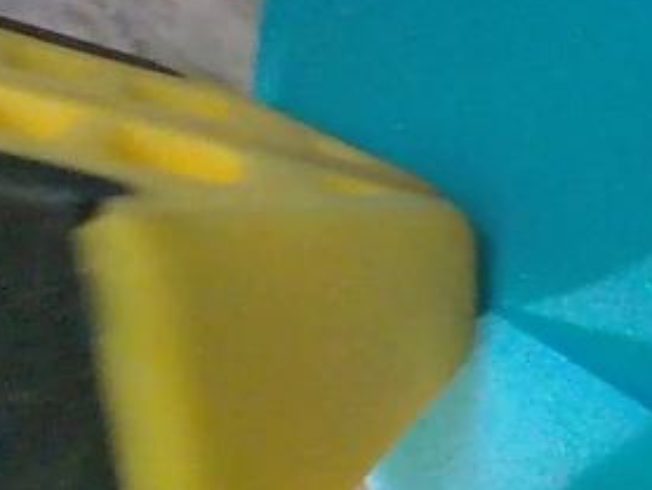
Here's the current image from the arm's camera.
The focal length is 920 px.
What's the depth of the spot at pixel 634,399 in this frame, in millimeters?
74 mm

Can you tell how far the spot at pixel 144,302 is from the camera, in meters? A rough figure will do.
0.06 m

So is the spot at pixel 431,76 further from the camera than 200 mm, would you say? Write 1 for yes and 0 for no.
0

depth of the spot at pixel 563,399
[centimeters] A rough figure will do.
8 cm

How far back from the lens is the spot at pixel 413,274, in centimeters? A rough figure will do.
8 cm

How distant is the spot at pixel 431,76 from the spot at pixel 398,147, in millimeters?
8 mm

